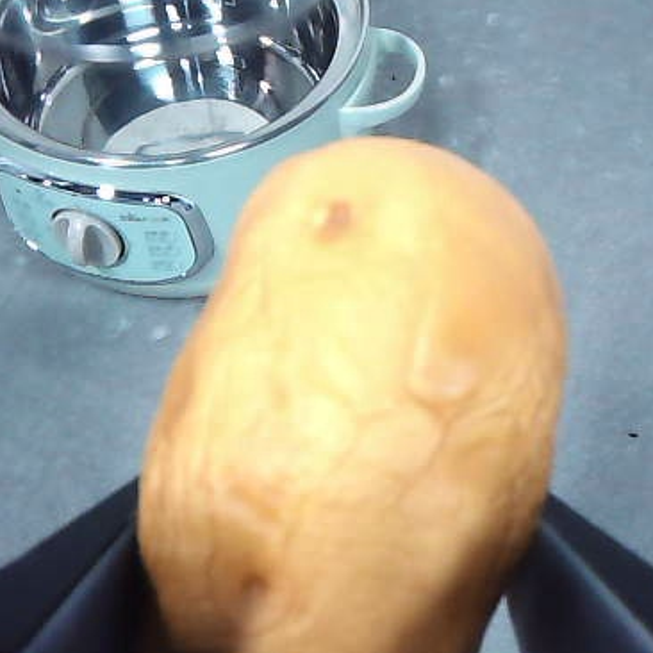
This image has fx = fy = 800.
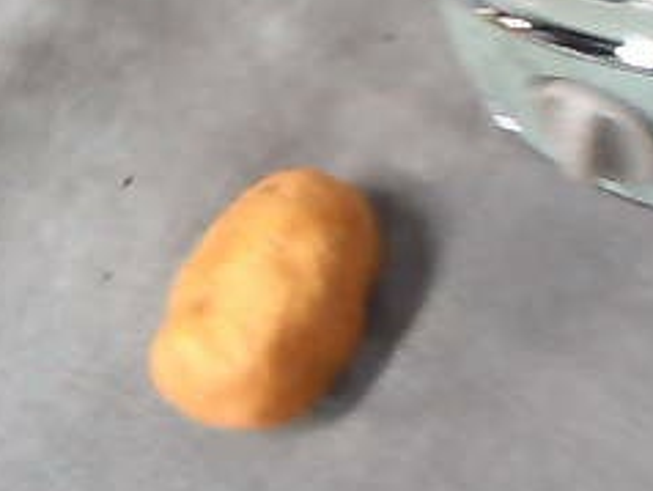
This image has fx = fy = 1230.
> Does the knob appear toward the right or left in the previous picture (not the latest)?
left
